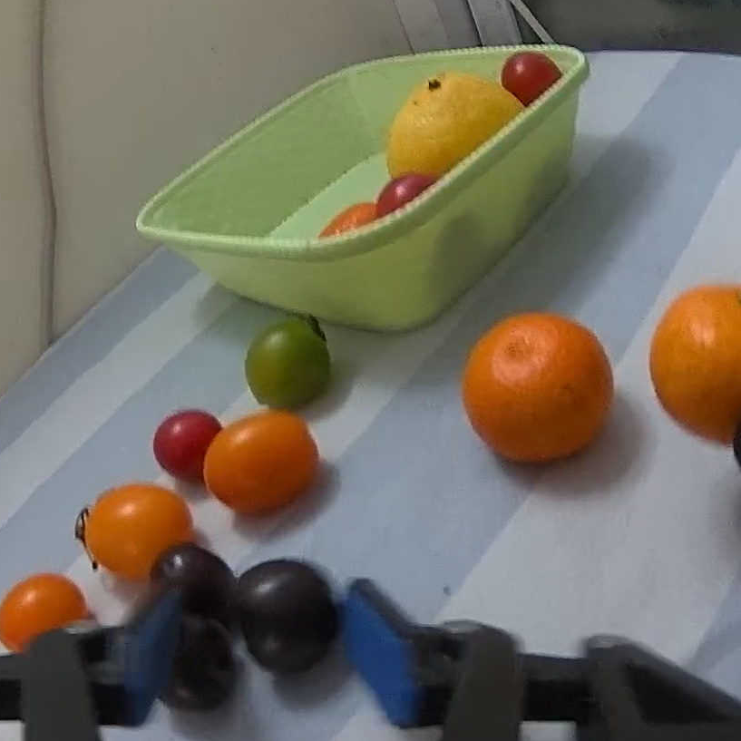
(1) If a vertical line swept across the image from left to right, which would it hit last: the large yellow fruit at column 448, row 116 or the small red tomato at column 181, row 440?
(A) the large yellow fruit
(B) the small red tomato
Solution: (A) the large yellow fruit
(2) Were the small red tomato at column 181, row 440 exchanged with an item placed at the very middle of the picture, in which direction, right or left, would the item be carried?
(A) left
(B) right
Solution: (A) left
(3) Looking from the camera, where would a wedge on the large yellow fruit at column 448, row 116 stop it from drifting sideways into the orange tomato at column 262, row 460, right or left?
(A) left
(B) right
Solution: (A) left
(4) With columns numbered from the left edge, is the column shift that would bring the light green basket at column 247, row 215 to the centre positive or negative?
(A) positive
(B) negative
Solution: (A) positive
